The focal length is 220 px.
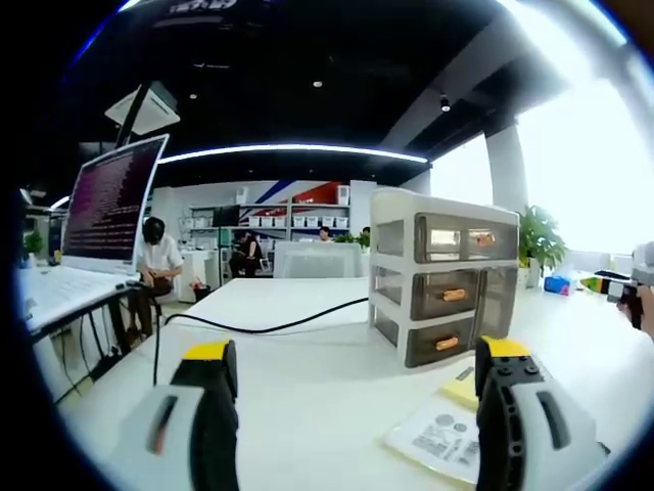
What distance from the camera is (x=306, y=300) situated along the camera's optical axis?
610 millimetres

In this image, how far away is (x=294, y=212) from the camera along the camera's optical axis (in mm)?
4894

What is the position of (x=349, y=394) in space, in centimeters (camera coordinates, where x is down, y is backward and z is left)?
(16.1, -20.7, -0.1)

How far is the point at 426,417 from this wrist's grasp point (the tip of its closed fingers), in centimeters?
14.2

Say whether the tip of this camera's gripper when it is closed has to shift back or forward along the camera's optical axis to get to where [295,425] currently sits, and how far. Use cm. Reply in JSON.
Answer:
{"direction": "forward", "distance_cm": 2.7}

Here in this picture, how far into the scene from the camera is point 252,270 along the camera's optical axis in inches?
140.89

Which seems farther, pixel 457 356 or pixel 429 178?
pixel 429 178

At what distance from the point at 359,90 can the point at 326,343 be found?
2795 millimetres

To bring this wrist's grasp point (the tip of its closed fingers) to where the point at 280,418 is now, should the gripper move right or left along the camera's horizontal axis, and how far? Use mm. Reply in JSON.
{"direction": "left", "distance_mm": 65}

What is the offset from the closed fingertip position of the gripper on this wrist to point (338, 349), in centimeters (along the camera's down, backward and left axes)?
(10.5, -19.7, 1.4)

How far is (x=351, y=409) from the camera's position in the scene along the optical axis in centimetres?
18.0

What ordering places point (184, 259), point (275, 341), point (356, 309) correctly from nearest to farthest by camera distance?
point (275, 341) < point (356, 309) < point (184, 259)

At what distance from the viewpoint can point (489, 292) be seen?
0.274m

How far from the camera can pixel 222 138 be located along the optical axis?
291.6 cm

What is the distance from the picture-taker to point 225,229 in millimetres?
3164

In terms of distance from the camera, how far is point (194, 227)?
4073 millimetres

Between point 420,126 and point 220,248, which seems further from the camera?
point 220,248

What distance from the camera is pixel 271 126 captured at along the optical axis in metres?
2.858

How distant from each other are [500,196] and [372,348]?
2.856m

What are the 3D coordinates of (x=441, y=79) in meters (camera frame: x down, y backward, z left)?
(-1.824, -1.563, -0.976)

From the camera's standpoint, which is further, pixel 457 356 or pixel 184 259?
pixel 184 259

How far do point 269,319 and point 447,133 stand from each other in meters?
3.595

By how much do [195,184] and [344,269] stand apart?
5.085 metres

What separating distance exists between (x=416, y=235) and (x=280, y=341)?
0.278 meters

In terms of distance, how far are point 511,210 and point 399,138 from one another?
2134mm

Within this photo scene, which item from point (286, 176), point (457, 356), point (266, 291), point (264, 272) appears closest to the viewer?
point (457, 356)

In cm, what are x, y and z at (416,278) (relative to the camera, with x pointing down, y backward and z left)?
(3.1, -24.5, -7.9)
